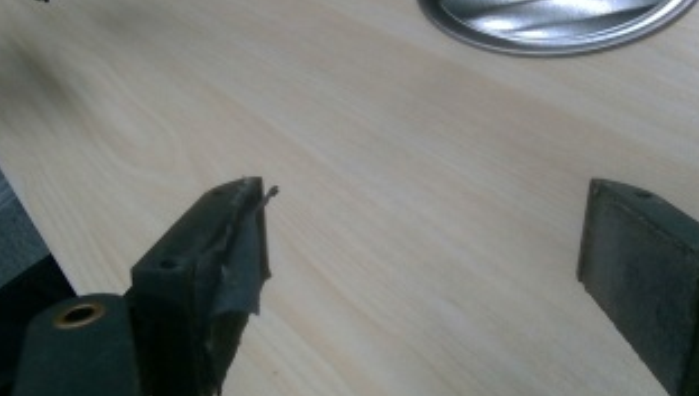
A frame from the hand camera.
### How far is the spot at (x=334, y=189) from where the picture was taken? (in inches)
8.1 inches.

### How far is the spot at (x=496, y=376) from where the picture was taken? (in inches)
5.9 inches.

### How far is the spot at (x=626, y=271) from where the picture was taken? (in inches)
3.3 inches.

